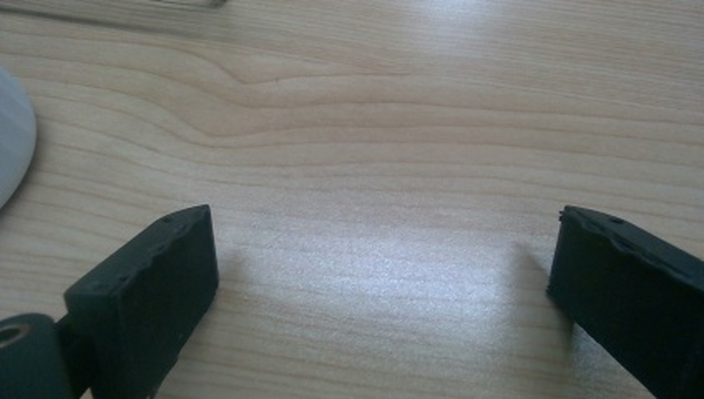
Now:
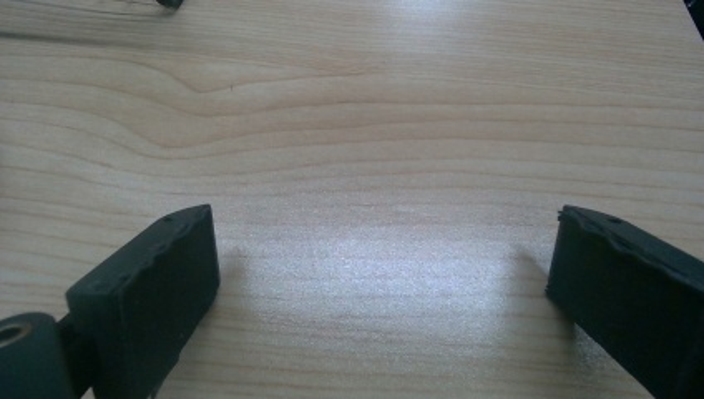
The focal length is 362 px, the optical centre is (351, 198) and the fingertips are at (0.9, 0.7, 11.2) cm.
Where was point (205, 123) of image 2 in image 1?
[249, 114]
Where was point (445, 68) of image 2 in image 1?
[491, 74]
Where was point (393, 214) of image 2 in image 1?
[434, 217]
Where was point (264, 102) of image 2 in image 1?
[309, 96]
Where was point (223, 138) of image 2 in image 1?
[267, 130]
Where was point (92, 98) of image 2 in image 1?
[141, 84]
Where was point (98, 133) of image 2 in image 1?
[147, 118]
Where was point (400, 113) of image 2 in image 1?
[444, 116]
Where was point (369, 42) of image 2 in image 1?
[416, 43]
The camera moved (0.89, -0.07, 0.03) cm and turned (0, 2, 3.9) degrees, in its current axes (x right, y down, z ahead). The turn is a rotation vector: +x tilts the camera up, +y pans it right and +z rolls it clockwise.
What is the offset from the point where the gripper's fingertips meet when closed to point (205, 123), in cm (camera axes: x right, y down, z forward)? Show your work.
In image 1: (249, 114)
Lens distortion: small
Corrected for the turn = (249, 114) rotated by (0, -2, -3.9) degrees = (230, 121)
Shift in x = 230 − 205 = 25 px
Pixels from centre = 230 − 351 = -121 px
Depth = (focal length × move right − pixels from centre × move ahead) ÷ shift = (362 × 0.89 − (-121) × 0.03) ÷ 25 = (322.18 − (-3.63)) ÷ 25 = 325.81 ÷ 25 = 13.0 cm
Right of the camera = (x − centre x) × depth ÷ focal length = (205 − 351) × 13.0 ÷ 362 = -5.2 cm
Down from the camera = (y − centre y) × depth ÷ focal length = (123 − 198) × 13.0 ÷ 362 = -2.7 cm
From the fingertips = (right, down, depth) − fingertips = (-5.2, -2.7, 13.0) − (0.9, 0.7, 11.2) = (-6.1, -3.4, 1.8) cm
Between the fingers? no
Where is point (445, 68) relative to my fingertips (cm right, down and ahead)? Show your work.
In image 1: (491, 74)
Lens distortion: small
Corrected for the turn = (491, 74) rotated by (0, -2, -3.9) degrees = (468, 67)
Shift in x = 468 − 445 = 23 px
Pixels from centre = 468 − 351 = 117 px
Depth = (focal length × move right − pixels from centre × move ahead) ÷ shift = (362 × 0.89 − 117 × 0.03) ÷ 23 = (322.18 − 3.51) ÷ 23 = 318.67 ÷ 23 = 13.9 cm
Right of the camera = (x − centre x) × depth ÷ focal length = (445 − 351) × 13.9 ÷ 362 = 3.6 cm
Down from the camera = (y − centre y) × depth ÷ focal length = (68 − 198) × 13.9 ÷ 362 = -5.0 cm
From the fingertips = (right, down, depth) − fingertips = (3.6, -5.0, 13.9) − (0.9, 0.7, 11.2) = (2.7, -5.7, 2.7) cm
Between the fingers? no
